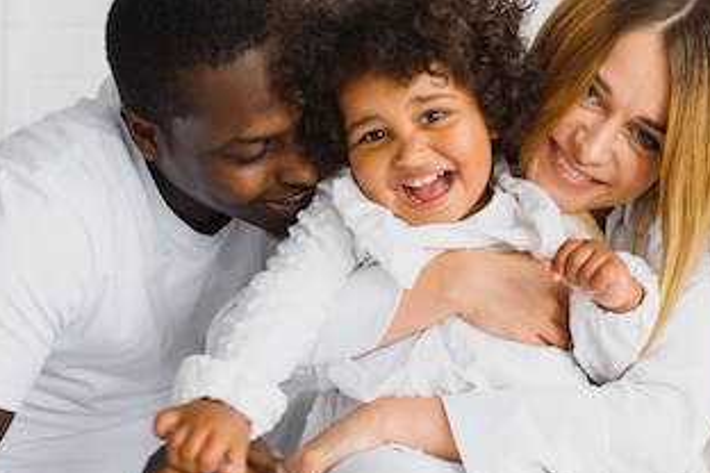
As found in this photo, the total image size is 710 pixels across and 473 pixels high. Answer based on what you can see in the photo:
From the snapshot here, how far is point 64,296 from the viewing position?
1446 millimetres

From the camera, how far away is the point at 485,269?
1.54m

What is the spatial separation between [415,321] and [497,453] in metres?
0.19

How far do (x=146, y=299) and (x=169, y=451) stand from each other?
1.34 ft

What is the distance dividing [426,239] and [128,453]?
1.30ft

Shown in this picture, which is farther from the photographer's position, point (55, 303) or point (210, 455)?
point (55, 303)

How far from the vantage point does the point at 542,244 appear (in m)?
1.56

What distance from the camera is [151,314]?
1559mm

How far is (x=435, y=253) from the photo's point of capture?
62.1 inches

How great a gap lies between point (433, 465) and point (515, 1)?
19.7 inches

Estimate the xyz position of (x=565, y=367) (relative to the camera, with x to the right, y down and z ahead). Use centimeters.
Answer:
(22, 13, 153)

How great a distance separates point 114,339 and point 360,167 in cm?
31

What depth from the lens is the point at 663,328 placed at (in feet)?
4.98

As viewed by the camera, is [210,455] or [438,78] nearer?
[210,455]

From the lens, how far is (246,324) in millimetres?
1397

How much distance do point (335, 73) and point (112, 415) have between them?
1.49 feet

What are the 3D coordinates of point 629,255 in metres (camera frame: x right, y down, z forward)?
(0.28, 0.02, 1.55)

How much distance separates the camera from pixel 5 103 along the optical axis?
2923 millimetres

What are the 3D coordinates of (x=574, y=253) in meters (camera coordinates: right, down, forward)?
(0.22, 0.02, 1.48)

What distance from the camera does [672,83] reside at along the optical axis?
1575 millimetres

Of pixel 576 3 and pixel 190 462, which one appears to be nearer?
pixel 190 462
